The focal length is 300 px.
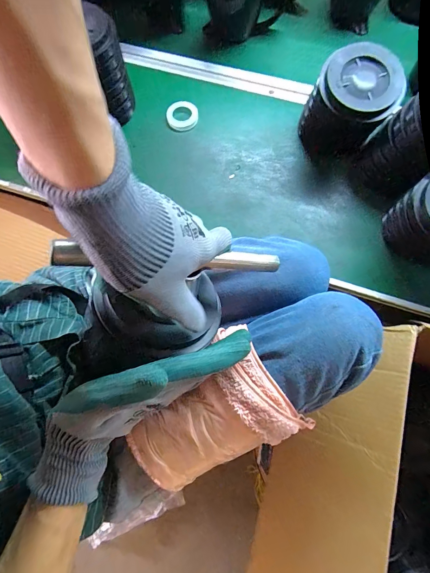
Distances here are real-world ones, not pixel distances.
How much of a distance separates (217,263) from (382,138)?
1.368 feet

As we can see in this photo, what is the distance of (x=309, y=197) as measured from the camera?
0.53m

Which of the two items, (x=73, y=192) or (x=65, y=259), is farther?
(x=65, y=259)

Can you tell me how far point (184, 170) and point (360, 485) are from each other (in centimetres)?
56.1

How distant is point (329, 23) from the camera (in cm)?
63.9

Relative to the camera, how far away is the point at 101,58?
18.48 inches

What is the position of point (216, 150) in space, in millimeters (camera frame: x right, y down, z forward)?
(3, -248, 551)

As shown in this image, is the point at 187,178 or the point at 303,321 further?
the point at 187,178

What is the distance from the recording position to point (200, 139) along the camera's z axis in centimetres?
56.1

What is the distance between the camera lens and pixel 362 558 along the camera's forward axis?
37.6 cm

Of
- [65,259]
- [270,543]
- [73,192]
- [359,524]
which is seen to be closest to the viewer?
[73,192]

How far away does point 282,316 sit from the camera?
342mm

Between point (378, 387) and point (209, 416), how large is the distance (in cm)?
27.6

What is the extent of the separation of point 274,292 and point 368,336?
0.12 metres

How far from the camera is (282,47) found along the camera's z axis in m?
0.66

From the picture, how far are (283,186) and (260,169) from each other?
5.2 cm

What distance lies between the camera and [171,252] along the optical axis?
18.8 cm

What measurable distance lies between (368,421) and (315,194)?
372mm

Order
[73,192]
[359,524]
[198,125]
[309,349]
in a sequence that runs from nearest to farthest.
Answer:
[73,192] < [309,349] < [359,524] < [198,125]

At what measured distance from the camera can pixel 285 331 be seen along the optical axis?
0.32m

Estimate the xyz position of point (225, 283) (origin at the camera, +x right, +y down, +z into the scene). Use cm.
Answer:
(1.4, -0.3, 38.2)

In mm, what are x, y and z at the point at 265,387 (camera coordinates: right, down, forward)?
(51, 102, 306)

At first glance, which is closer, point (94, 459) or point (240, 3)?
point (94, 459)
